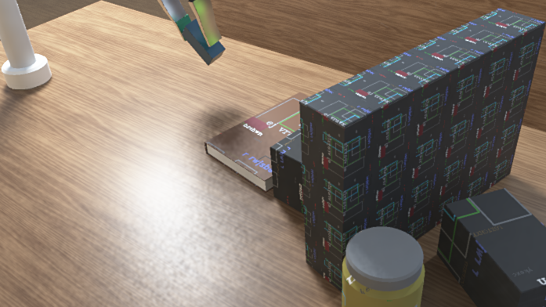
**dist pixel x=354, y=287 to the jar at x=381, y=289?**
2.5 cm

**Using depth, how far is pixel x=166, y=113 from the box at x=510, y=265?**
55.8 cm

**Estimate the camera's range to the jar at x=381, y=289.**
45.5 cm

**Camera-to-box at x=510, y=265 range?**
49.0 cm

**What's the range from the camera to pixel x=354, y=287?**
46.9 cm

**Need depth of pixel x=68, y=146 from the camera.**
81.8 cm

